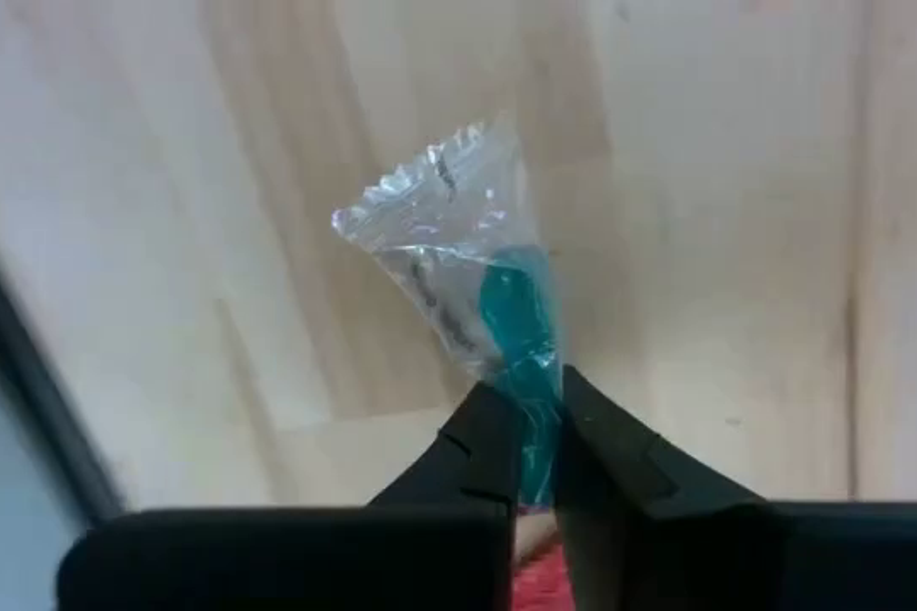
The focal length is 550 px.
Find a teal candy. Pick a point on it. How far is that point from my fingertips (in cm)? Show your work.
Where the fingertips would meet: pixel (543, 396), depth ≈ 10.9 cm
Teal candy: pixel (515, 291), depth ≈ 9.4 cm
Forward = object depth − fingertip depth = 9.4 − 10.9 = -1.5 cm
Right of the fingertips ≈ -0.6 cm
Down from the fingertips ≈ -2.1 cm
Distance = √(forward² + right² + down²) = √((-1.5)² + (-0.6)² + (-2.1)²) = 2.6 cm
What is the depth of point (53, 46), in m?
0.108
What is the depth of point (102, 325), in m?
0.130
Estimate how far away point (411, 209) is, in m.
0.103
